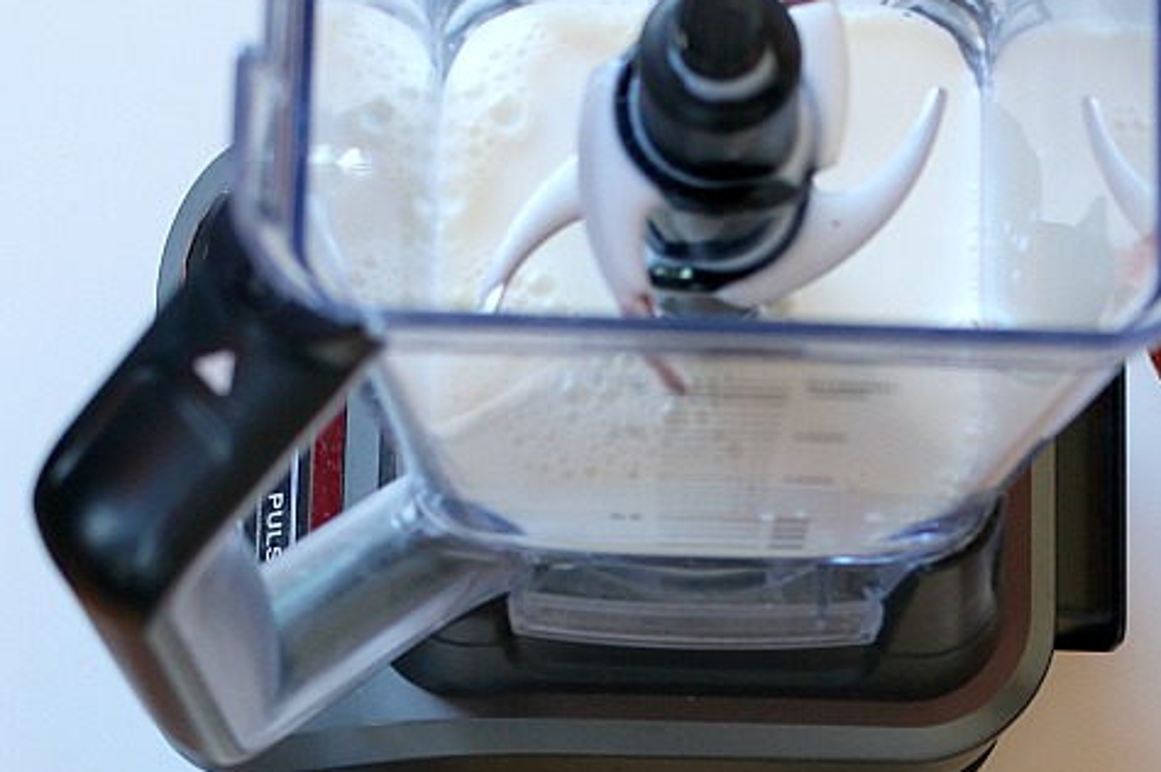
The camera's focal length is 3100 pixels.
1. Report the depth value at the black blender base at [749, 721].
around 0.737 meters
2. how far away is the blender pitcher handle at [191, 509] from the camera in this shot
around 0.602 meters
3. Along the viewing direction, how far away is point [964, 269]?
around 0.692 meters
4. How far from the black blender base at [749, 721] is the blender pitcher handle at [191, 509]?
around 0.178 meters
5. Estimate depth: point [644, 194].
around 0.623 meters
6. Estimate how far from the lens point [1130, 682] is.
around 0.873 meters
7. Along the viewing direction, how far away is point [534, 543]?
around 0.685 meters
